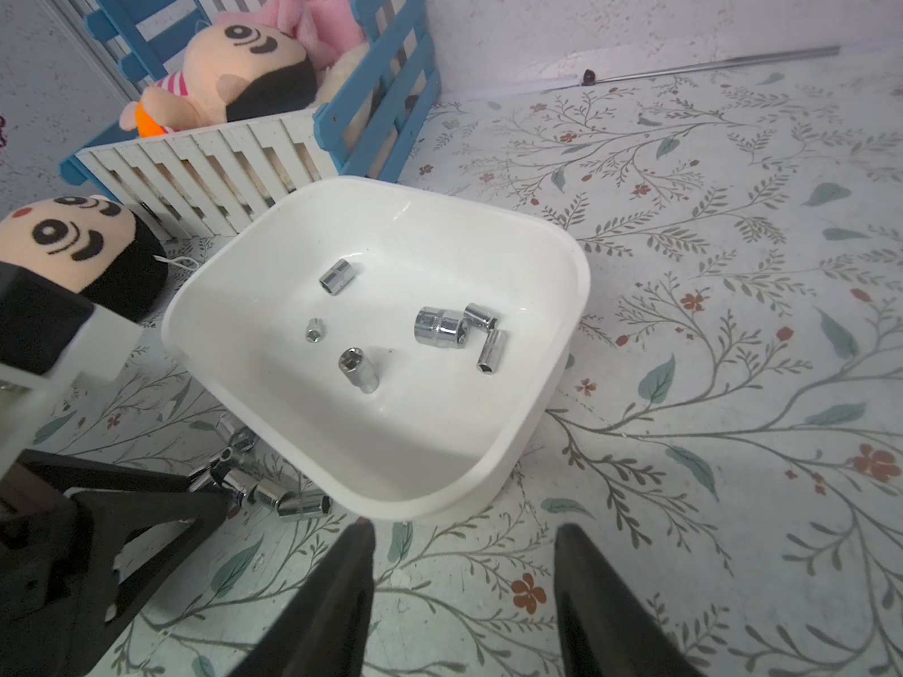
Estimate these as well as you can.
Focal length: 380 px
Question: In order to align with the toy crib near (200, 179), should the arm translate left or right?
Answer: Looks like left.

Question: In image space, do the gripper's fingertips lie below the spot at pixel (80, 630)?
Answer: No.

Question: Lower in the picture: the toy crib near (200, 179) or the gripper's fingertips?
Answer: In the picture, the gripper's fingertips appear lower than the toy crib near (200, 179).

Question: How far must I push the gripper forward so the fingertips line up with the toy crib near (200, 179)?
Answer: About 12.8 inches along the axis.

